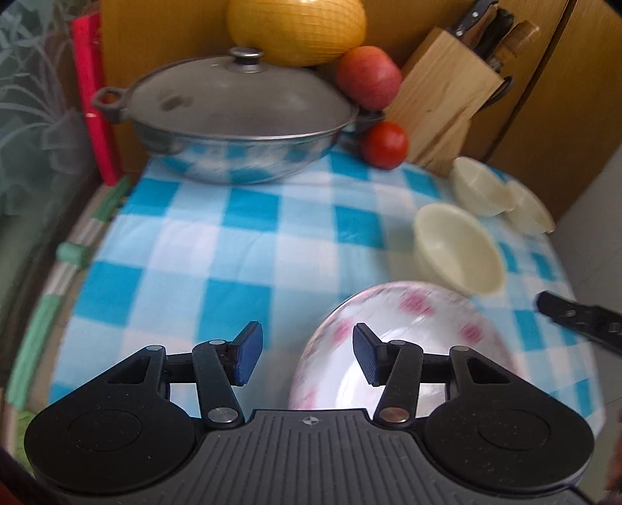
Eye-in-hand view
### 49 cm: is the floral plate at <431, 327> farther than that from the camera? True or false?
false

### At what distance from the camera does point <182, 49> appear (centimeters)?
The distance from the camera to point <182, 49> is 34.2 cm.

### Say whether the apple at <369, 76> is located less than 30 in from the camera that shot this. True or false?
true

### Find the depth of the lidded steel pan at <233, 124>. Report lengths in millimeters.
In camera coordinates, the lidded steel pan at <233, 124> has a depth of 219 mm.

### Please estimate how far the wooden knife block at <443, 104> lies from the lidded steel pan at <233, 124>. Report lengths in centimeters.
distance from the wooden knife block at <443, 104> to the lidded steel pan at <233, 124> is roughly 29.4 cm

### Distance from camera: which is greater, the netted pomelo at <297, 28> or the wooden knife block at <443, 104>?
In this photo, of the netted pomelo at <297, 28> and the wooden knife block at <443, 104>, the more distant one is the wooden knife block.

